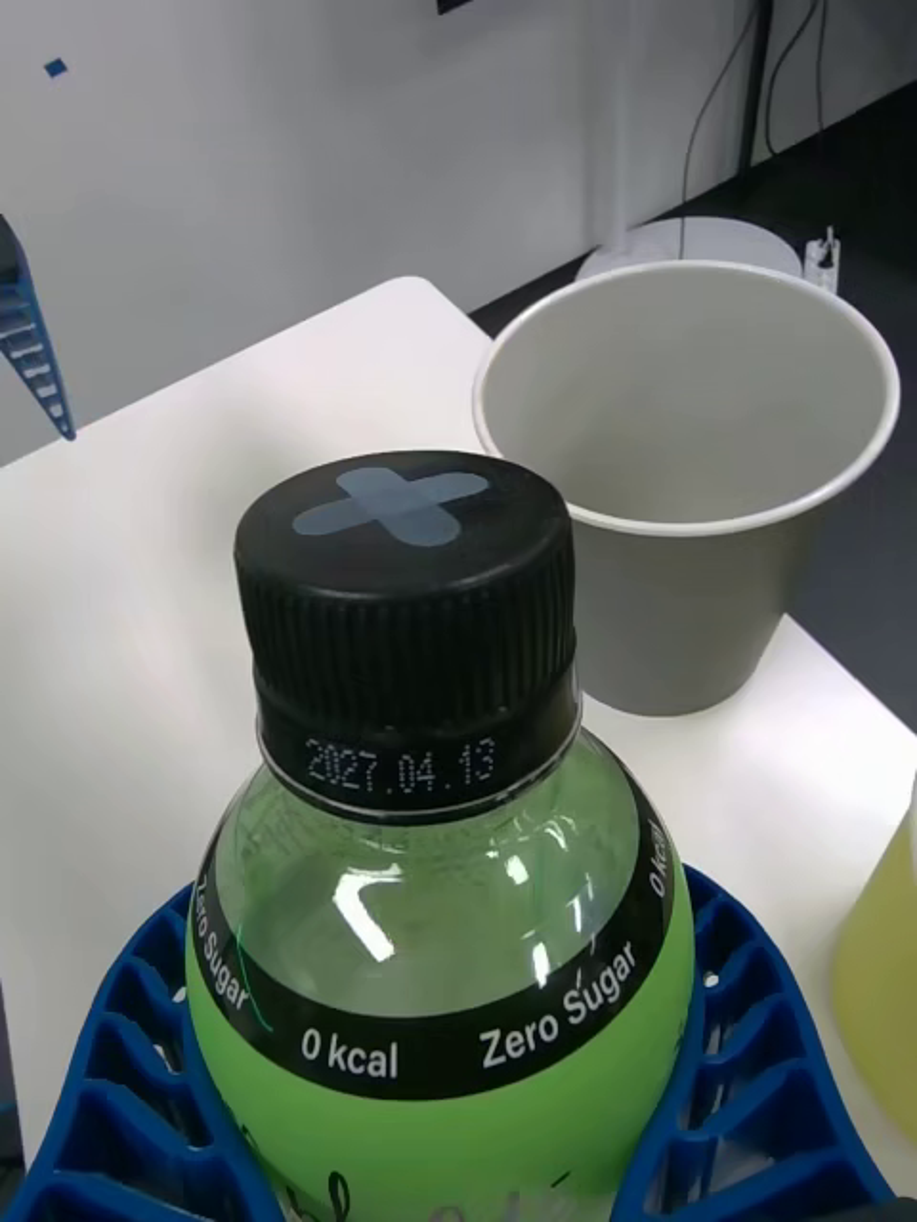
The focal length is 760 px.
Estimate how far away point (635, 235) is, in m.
2.122
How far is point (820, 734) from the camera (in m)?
0.499
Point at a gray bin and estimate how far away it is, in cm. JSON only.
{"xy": [705, 552], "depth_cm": 34.0}
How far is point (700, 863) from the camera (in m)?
0.466
